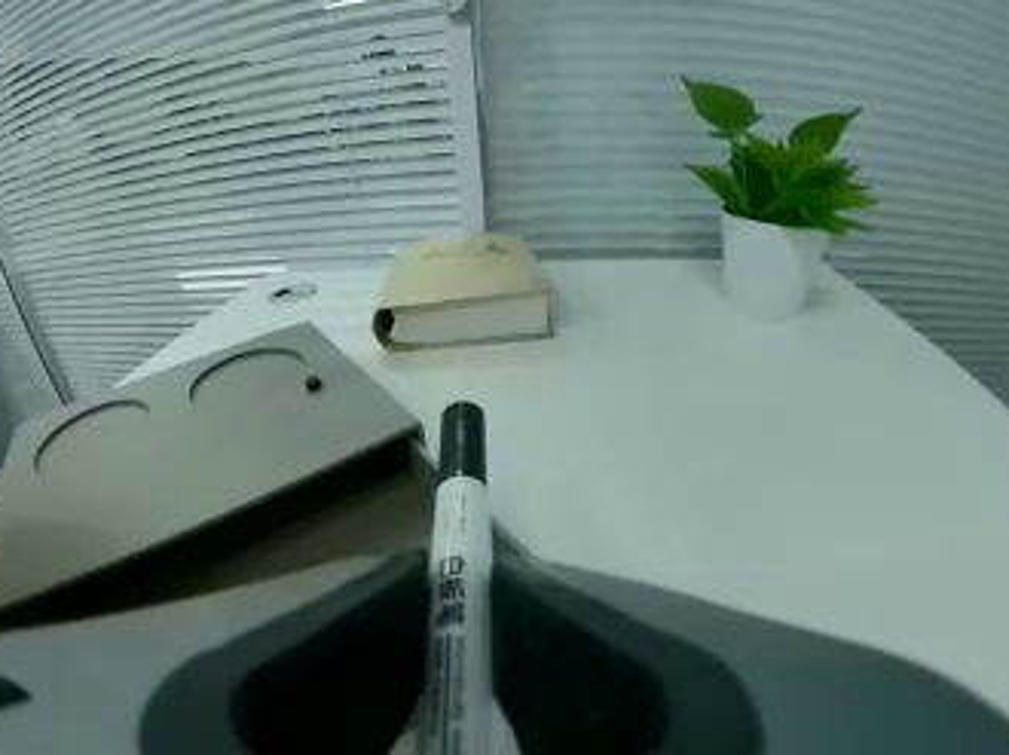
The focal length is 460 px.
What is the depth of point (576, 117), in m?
0.525
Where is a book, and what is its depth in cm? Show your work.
Position in the image: (463, 288)
Edge pixels: (380, 297), (545, 284)
Apparent size = √((545 − 380)² + (297 − 284)²) = 166 px
True size ≈ 14.6 cm
Depth = focal length × true size ÷ apparent size = 460 × 14.6 ÷ 166 = 40.5 cm
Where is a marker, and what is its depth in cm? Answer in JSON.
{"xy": [454, 683], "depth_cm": 9.1}
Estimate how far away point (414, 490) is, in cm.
24.4
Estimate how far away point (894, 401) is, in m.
0.272
